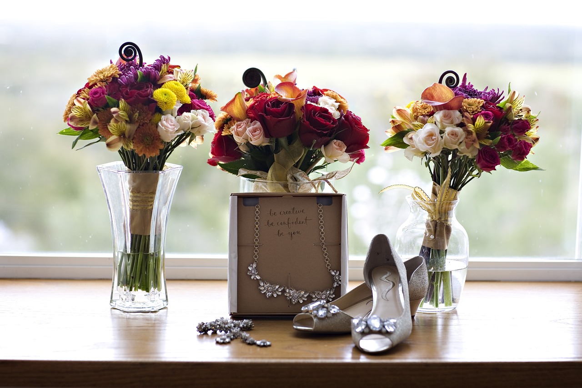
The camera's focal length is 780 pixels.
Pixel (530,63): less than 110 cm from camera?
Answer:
No.
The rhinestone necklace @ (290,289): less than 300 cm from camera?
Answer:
Yes.
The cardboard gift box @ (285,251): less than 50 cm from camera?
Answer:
No.
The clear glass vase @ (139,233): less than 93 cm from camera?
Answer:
No.
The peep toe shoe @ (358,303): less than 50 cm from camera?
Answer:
No.
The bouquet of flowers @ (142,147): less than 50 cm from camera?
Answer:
No.
